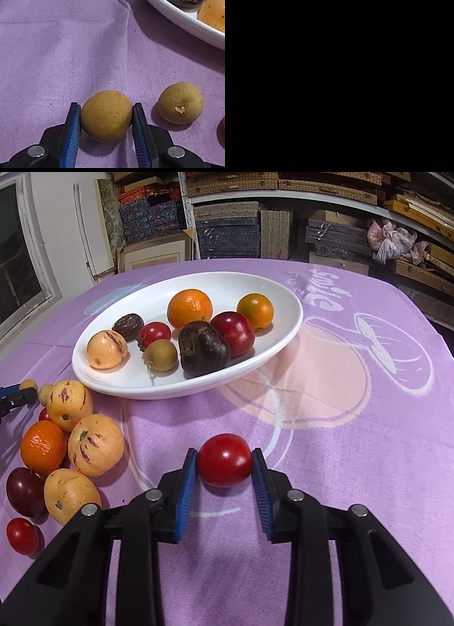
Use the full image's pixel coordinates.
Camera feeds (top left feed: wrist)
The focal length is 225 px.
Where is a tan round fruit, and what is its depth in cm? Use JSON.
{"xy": [106, 120], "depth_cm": 10.9}
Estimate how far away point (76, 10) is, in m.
0.217
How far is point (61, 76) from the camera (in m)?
0.162
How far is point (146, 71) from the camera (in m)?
0.169
